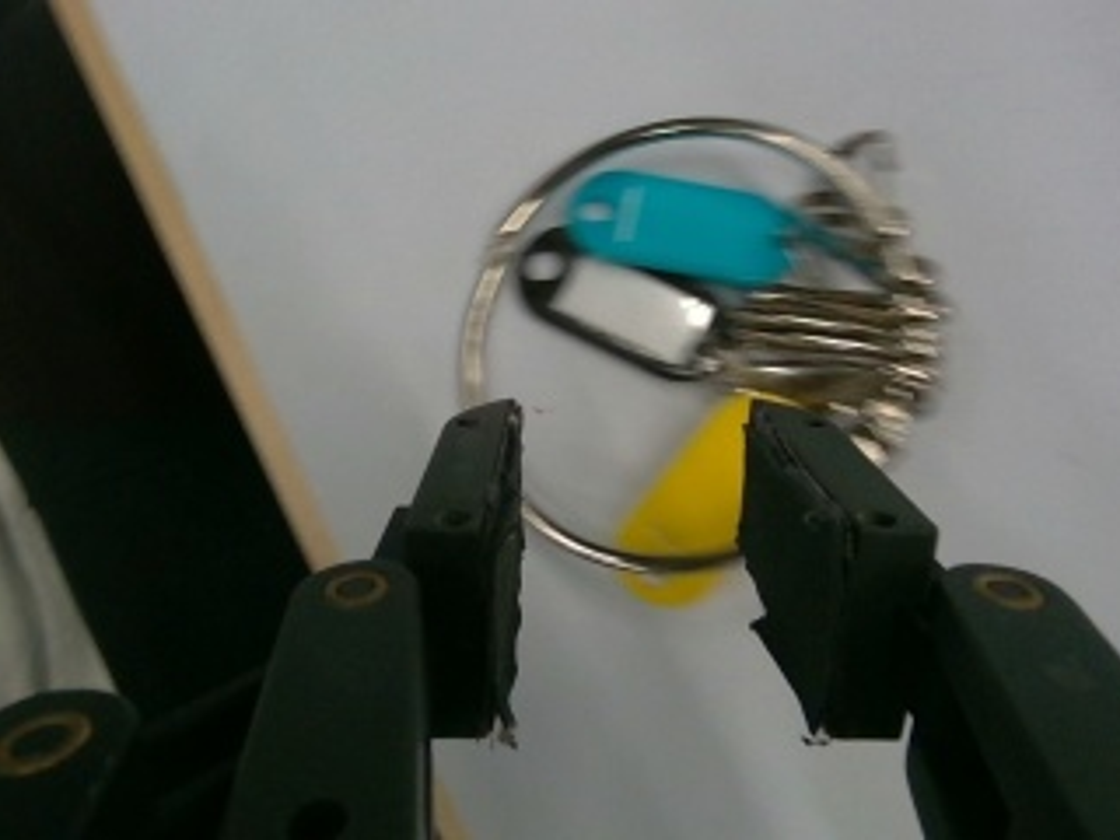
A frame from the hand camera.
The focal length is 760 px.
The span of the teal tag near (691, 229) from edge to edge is 2cm.
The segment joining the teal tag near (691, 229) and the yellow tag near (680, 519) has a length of 6cm.
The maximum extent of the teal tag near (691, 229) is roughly 5cm.
